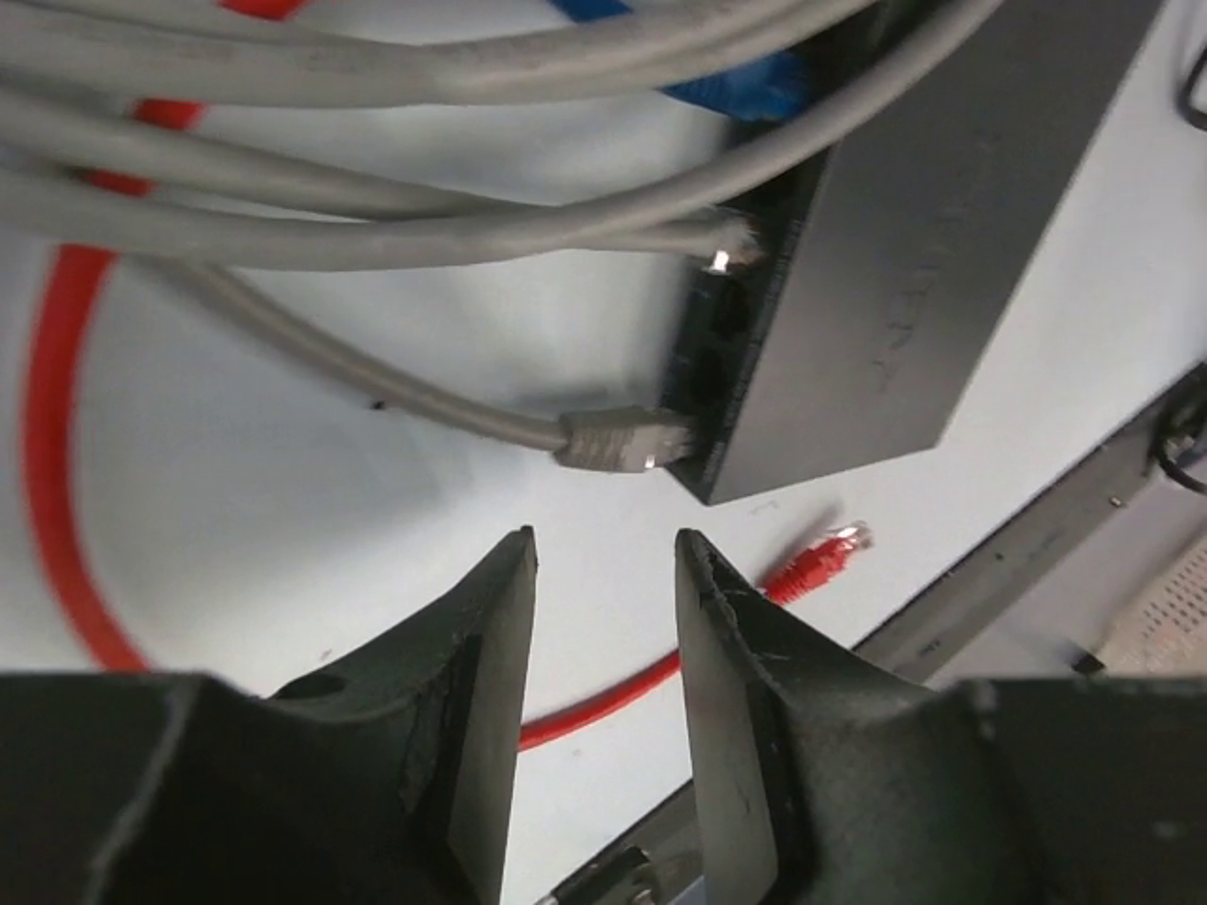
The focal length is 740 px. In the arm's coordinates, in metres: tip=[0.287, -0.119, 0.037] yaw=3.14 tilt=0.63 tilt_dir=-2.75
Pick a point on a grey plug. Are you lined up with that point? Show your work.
Grey plug: pixel (623, 444)
Spot straight below the gripper: (530, 471)
Error right in the picture: about 0.015 m
Error up in the picture: about 0.012 m
Picture right, in the arm's axes = (cos(yaw), sin(yaw)) = (cos(3.14), sin(3.14)) = (-1.000, 0.002)
Picture up, in the arm's axes = (-sin(yaw), cos(yaw)) = (-0.002, -1.000)
Move = error right * picture right + error up * picture up = 0.015 * (-1.000, 0.002) + 0.012 * (-0.002, -1.000) = (-0.015, -0.012) m
New position = tip + move = (0.287, -0.119) + (-0.015, -0.012) = (0.272, -0.131) m
Distance to move = sqrt((-0.015)^2 + (-0.012)^2) = 0.019 m
Lined up (within 0.02 m)? 0.019 < 0.02, so yes
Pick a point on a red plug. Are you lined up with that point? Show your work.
Red plug: pixel (821, 562)
Spot straight below the gripper: (530, 471)
Error right in the picture: about 0.106 m
Error up in the picture: about -0.083 m
Picture right, in the arm's axes = (cos(yaw), sin(yaw)) = (cos(3.14), sin(3.14)) = (-1.000, 0.002)
Picture up, in the arm's axes = (-sin(yaw), cos(yaw)) = (-0.002, -1.000)
Move = error right * picture right + error up * picture up = 0.106 * (-1.000, 0.002) + (-0.083) * (-0.002, -1.000) = (-0.106, 0.083) m
New position = tip + move = (0.287, -0.119) + (-0.106, 0.083) = (0.181, -0.036) m
Distance to move = sqrt((-0.106)^2 + 0.083^2) = 0.135 m
Lined up (within 0.02 m)? 0.135 >= 0.02, so no
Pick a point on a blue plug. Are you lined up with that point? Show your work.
Blue plug: pixel (755, 87)
Spot straight below the gripper: (530, 471)
Error right in the picture: about 0.039 m
Error up in the picture: about 0.080 m
Picture right, in the arm's axes = (cos(yaw), sin(yaw)) = (cos(3.14), sin(3.14)) = (-1.000, 0.002)
Picture up, in the arm's axes = (-sin(yaw), cos(yaw)) = (-0.002, -1.000)
Move = error right * picture right + error up * picture up = 0.039 * (-1.000, 0.002) + 0.080 * (-0.002, -1.000) = (-0.039, -0.080) m
New position = tip + move = (0.287, -0.119) + (-0.039, -0.080) = (0.248, -0.199) m
Distance to move = sqrt((-0.039)^2 + (-0.080)^2) = 0.089 m
Lined up (within 0.02 m)? 0.089 >= 0.02, so no
